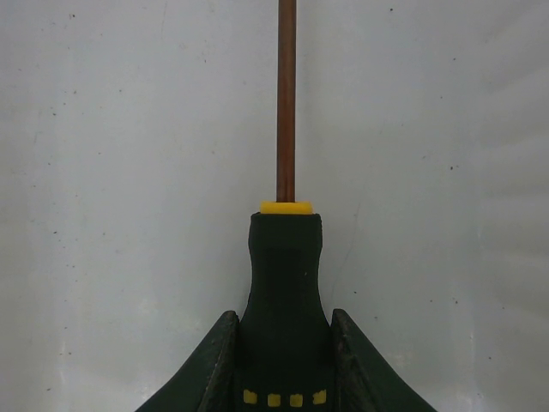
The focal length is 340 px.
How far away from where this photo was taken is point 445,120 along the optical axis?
0.335ft

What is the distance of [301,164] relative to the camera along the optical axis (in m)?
0.105

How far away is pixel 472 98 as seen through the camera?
0.336ft

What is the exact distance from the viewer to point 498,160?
0.341 feet

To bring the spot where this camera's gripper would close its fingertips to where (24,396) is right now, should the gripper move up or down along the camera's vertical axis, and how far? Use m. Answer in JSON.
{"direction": "down", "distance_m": 0.026}

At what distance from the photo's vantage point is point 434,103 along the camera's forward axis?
102 millimetres

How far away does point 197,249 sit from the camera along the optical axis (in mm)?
104

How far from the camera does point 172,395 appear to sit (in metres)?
0.055

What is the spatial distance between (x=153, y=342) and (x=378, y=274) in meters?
0.073

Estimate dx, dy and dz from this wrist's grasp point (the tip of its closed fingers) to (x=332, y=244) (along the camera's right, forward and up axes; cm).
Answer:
(1.5, 0.9, 2.3)

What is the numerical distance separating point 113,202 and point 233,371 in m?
0.068

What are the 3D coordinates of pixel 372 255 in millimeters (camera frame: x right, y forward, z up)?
(29, 103, -15)

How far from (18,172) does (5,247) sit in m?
0.025

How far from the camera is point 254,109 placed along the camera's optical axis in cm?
10.5

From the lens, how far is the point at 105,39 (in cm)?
10.3

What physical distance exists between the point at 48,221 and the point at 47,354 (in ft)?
0.137

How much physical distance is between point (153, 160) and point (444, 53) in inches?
3.77

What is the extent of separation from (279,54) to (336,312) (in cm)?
7.1

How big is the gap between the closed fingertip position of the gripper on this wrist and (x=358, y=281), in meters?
0.027

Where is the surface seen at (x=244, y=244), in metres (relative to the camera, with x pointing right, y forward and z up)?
(-0.010, 0.104, -0.012)

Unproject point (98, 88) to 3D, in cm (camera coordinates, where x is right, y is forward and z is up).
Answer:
(-5.6, 10.3, 3.6)

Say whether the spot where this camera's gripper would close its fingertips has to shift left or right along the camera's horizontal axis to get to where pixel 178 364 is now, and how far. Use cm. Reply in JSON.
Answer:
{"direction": "left", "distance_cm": 3.3}
